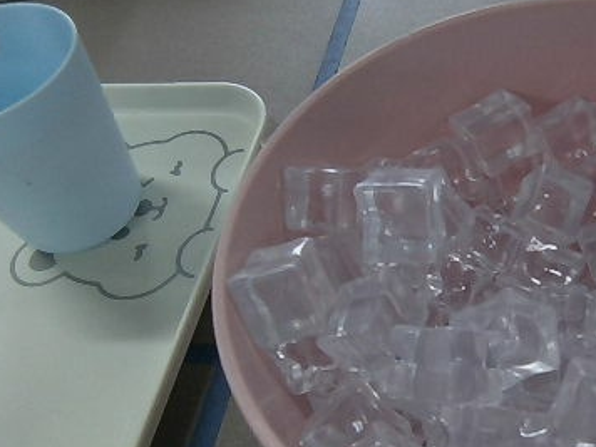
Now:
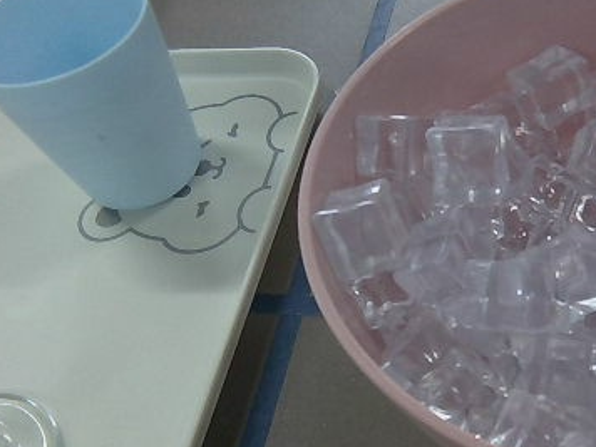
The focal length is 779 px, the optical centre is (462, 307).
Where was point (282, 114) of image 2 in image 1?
[228, 152]
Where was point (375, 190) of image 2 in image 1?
[297, 251]
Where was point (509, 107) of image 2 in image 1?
[452, 154]
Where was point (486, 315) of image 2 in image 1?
[414, 382]
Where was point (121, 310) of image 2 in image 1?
[50, 360]
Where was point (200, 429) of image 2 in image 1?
out of view
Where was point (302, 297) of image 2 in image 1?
hidden
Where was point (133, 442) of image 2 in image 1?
out of view
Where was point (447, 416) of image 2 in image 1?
out of view
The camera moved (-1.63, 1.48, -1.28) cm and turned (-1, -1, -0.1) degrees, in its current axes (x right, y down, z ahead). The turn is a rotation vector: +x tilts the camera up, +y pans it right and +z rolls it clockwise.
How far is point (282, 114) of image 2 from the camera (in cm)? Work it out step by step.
Match in image 1: (228, 152)
Lens distortion: small
Without the rotation = (228, 152) rotated by (1, 1, 0.1) degrees = (242, 138)
Shift in x = 242 - 282 = -40 px
Pixels from centre = 242 - 462 = -220 px
Depth = (focal length * move right - pixels from centre * move ahead) / shift = (779 * (-1.63) - (-220) * (-1.28)) / (-40) = (-1269.77 - 281.6) / (-40) = -1551.37 / (-40) = 38.8 cm
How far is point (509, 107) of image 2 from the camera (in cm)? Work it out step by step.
Match in image 1: (452, 154)
Lens distortion: small
Without the rotation = (452, 154) rotated by (1, 1, 0.1) degrees = (466, 140)
Shift in x = 466 - 509 = -43 px
Pixels from centre = 466 - 462 = 4 px
Depth = (focal length * move right - pixels from centre * move ahead) / shift = (779 * (-1.63) - 4 * (-1.28)) / (-43) = (-1269.77 - (-5.12)) / (-43) = -1264.65 / (-43) = 29.4 cm
